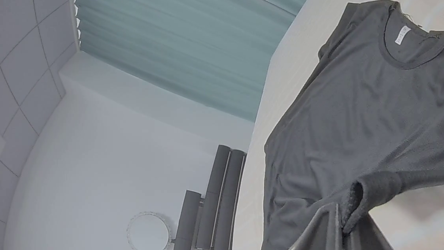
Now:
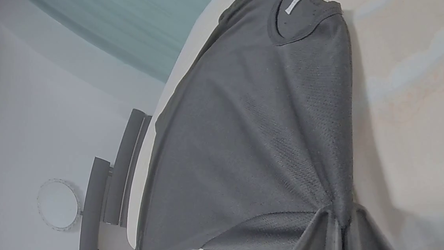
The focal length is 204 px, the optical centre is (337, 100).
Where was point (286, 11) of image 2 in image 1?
[396, 42]
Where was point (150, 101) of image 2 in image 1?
[239, 136]
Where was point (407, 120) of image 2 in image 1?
out of view
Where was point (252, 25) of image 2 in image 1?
[364, 56]
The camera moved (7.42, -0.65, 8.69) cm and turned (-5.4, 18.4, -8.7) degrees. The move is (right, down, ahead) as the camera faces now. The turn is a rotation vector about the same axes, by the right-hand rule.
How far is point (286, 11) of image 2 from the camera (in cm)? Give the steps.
Same point in image 1: (396, 42)
Lens distortion: too large to triangulate
Depth by eye ≈ 23.6 cm
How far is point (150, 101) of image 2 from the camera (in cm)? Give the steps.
Same point in image 1: (239, 136)
Lens distortion: too large to triangulate
Depth by eye ≈ 181.0 cm
